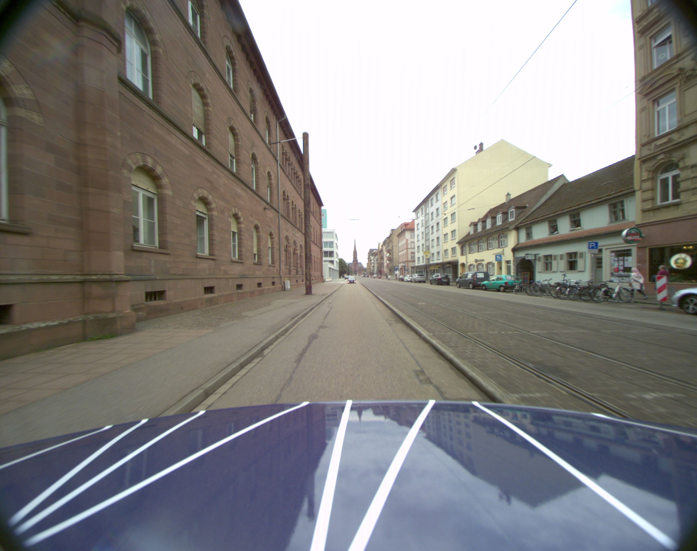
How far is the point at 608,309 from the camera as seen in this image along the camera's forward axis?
10.2 m

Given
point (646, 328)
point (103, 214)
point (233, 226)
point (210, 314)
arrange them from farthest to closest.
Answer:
point (233, 226) → point (210, 314) → point (646, 328) → point (103, 214)

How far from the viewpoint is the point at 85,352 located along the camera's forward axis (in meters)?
5.17

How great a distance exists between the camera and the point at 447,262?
138 ft

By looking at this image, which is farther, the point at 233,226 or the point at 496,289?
the point at 496,289

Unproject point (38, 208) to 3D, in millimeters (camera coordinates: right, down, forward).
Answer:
(-6230, -1396, 4892)

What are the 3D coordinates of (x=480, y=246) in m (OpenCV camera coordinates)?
(17.21, -4.15, 32.28)

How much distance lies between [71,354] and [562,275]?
88.0 ft

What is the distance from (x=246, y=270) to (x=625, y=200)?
2402cm

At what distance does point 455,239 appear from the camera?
39.4 m

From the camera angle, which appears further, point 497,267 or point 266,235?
point 497,267

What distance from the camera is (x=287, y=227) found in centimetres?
2564

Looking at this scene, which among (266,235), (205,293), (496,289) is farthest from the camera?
(496,289)

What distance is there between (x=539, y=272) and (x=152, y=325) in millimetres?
27261

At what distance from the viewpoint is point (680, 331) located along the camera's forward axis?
650 cm

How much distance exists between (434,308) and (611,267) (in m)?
14.0

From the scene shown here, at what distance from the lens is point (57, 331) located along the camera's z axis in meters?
5.00

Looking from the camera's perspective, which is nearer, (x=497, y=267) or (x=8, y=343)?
(x=8, y=343)

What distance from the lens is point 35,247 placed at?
4824 millimetres

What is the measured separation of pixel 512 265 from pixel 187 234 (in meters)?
28.3

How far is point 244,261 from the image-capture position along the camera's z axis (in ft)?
50.5

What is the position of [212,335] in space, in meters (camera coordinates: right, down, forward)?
(-3.70, 1.53, 6.57)

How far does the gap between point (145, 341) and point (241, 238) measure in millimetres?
10107
